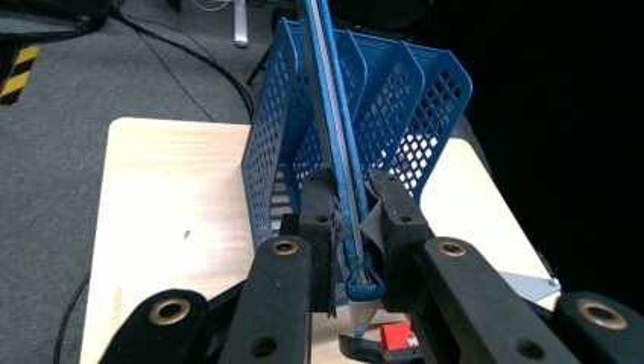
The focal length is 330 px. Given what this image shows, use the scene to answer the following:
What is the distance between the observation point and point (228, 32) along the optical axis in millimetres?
1736

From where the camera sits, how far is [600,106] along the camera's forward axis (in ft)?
3.913

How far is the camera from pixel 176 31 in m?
1.603

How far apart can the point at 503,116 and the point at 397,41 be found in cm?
139.2

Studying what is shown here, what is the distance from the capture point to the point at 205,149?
0.558 m

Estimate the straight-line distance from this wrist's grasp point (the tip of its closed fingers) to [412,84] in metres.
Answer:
0.344

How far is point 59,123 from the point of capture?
1.128 m

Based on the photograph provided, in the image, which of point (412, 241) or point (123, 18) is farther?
point (123, 18)

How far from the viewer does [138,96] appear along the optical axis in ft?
4.299

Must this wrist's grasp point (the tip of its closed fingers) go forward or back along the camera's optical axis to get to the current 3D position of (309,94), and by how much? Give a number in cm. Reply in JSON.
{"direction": "forward", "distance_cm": 35.4}

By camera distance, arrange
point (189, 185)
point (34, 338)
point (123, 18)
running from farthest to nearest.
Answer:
1. point (123, 18)
2. point (34, 338)
3. point (189, 185)

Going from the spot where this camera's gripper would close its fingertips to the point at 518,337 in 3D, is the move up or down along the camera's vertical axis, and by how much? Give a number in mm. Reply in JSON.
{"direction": "down", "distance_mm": 16}

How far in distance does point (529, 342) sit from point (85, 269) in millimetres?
1137

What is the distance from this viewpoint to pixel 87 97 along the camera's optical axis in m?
1.223

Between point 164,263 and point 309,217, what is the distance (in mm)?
420

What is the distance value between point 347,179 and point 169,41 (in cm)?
174.3

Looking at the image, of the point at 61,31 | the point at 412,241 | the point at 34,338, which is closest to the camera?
the point at 412,241

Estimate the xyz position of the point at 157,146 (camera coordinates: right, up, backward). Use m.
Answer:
(-0.264, 0.057, -0.528)

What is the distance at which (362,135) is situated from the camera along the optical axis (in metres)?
0.520

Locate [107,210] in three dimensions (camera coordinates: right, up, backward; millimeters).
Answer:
(-293, -39, -447)

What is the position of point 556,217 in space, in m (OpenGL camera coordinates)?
(0.959, -0.146, -1.333)

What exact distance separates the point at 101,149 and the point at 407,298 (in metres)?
1.315

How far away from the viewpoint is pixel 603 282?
1174 mm

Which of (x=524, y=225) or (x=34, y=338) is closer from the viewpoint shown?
(x=34, y=338)

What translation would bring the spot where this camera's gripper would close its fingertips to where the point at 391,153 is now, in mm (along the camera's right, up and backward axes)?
(86, 46, -341)

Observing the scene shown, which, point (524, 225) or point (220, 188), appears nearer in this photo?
point (220, 188)

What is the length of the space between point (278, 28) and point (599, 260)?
1416mm
